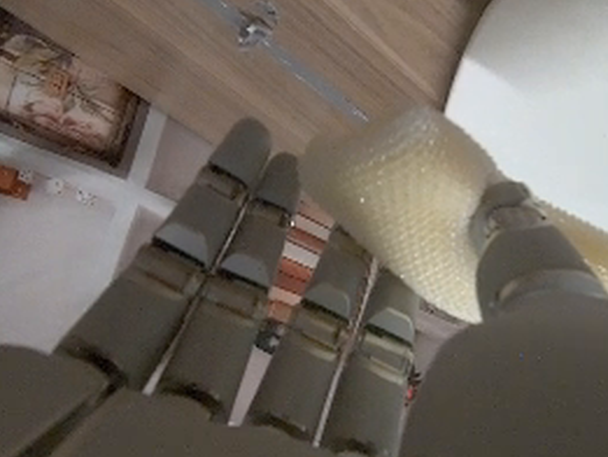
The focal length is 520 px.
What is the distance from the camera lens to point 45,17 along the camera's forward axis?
1.551 ft

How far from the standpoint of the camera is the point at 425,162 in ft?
0.41

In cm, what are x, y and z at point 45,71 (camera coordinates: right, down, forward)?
(-23.9, -13.0, 51.9)

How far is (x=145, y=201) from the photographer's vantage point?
55.6cm

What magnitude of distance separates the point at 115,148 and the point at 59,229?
92 millimetres

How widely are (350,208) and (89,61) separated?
0.47m

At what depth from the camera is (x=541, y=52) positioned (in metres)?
0.20

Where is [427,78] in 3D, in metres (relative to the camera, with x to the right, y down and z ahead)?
(0.066, -0.072, 0.285)

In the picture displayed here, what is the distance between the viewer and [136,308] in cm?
10.3

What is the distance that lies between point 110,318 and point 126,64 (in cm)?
43.0

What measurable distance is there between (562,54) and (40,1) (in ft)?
1.32

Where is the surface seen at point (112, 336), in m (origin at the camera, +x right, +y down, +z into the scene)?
(-0.035, 0.019, 0.096)

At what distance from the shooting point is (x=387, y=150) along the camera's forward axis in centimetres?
12.6

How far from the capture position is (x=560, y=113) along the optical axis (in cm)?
22.5

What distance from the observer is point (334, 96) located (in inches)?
14.00

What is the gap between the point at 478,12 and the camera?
22.7 centimetres

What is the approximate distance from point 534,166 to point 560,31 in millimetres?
109
